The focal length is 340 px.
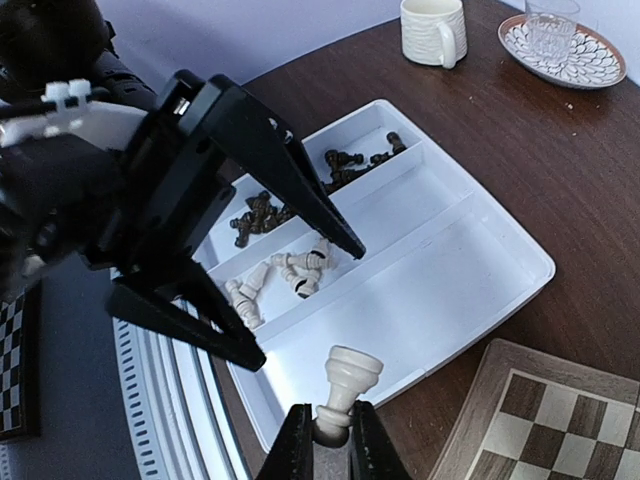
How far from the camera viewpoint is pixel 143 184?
120mm

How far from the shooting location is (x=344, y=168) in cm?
37.4

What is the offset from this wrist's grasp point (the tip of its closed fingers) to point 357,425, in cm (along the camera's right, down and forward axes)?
(0.7, -0.7, -1.5)

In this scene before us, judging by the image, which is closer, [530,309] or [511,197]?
[530,309]

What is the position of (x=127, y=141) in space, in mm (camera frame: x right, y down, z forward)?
(-80, -39, 118)

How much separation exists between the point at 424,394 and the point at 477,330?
0.07m

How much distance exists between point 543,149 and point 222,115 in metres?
0.36

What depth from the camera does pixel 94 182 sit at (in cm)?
8.0

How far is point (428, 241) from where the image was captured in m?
0.31

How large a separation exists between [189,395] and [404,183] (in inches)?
12.23

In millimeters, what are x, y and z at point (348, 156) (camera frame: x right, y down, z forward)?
(26, -90, 373)

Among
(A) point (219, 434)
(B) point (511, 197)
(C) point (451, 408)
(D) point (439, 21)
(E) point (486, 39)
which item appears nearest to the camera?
(C) point (451, 408)

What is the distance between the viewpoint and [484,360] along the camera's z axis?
0.746ft

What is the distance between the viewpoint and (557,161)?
314 millimetres

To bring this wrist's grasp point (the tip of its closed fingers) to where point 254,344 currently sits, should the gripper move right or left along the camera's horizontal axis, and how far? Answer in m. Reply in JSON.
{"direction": "left", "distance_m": 0.036}

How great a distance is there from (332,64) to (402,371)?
464 millimetres

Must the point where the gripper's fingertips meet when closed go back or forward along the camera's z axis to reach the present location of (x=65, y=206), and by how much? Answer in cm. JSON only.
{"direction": "back", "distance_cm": 2.1}

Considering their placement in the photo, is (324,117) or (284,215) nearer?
(284,215)

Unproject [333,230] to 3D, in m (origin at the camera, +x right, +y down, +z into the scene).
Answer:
(0.003, -0.003, 0.129)

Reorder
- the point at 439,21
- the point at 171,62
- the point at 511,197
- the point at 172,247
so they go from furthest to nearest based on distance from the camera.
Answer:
the point at 171,62 → the point at 439,21 → the point at 511,197 → the point at 172,247

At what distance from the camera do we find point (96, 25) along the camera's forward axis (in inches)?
4.39

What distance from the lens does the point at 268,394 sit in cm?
27.6

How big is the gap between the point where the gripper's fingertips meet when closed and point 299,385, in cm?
19.8

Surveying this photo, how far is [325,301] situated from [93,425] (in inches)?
12.75

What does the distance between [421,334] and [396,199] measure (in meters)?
0.14

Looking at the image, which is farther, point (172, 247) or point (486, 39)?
point (486, 39)

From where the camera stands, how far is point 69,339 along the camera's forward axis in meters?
0.37
